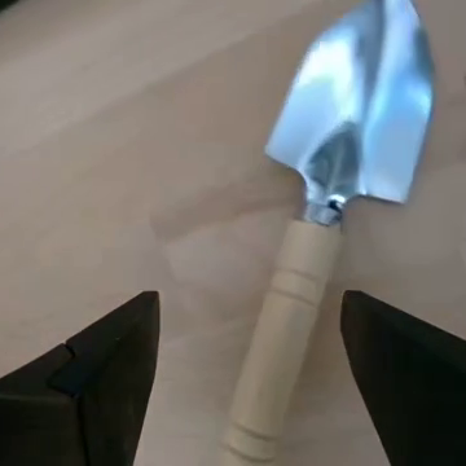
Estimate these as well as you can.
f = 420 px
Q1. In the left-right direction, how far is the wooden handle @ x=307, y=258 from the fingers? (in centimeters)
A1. 2.3 centimeters right.

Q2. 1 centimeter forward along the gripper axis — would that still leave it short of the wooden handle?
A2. yes

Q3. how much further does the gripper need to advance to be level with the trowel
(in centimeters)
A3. About 4.6 centimeters, forward only.

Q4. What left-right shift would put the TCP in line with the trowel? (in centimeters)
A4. Close to 3.7 centimeters right.

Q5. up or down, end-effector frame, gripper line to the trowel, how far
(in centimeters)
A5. Around 4.1 centimeters up, I think.

